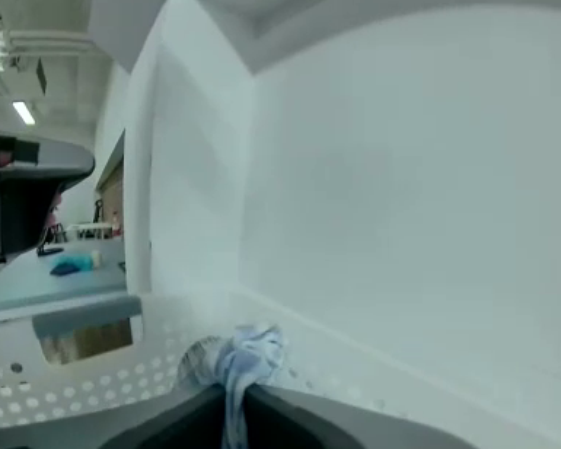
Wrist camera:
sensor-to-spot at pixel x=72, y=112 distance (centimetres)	307.2
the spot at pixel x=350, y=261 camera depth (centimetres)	31.6
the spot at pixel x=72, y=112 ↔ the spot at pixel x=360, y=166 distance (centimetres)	530.6
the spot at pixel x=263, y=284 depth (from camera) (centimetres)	43.7
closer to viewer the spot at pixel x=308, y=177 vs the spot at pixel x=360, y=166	spot at pixel x=360, y=166
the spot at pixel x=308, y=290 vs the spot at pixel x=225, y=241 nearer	spot at pixel x=308, y=290
